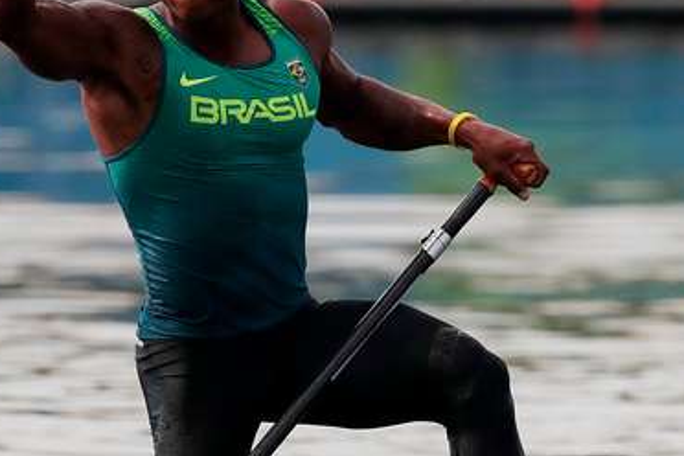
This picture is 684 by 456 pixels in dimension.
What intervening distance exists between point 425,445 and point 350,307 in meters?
7.73

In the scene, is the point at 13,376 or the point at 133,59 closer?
the point at 133,59

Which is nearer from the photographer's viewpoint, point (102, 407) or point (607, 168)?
point (102, 407)

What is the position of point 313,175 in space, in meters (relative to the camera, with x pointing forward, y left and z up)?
(52.38, 0.18, 0.34)

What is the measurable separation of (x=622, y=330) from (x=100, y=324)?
2.28 m

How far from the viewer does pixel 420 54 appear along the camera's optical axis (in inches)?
3135

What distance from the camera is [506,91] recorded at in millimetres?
68367

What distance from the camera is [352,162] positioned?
5553cm

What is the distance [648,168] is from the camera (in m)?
52.9

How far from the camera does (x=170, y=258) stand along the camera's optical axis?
20034 millimetres

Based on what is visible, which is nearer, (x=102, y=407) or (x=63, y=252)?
(x=102, y=407)

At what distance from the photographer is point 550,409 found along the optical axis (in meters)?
29.1

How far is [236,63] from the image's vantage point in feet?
65.7

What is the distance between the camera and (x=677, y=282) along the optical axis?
38.3 meters

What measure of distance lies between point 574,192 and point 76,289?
11.5 meters

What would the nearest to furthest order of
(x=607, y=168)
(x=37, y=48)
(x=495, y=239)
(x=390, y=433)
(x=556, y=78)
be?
(x=37, y=48)
(x=390, y=433)
(x=495, y=239)
(x=607, y=168)
(x=556, y=78)

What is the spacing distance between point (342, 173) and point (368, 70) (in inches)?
786

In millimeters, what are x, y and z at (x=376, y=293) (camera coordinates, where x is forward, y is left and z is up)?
(36531, -152, -292)

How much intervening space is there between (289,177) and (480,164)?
57cm

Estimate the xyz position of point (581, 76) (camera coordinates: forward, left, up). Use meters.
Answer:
(74.67, -2.20, 1.39)

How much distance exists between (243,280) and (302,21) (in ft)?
2.70

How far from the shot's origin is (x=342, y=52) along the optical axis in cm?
7812

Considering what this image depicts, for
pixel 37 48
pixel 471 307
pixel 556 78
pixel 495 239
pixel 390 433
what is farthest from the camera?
pixel 556 78
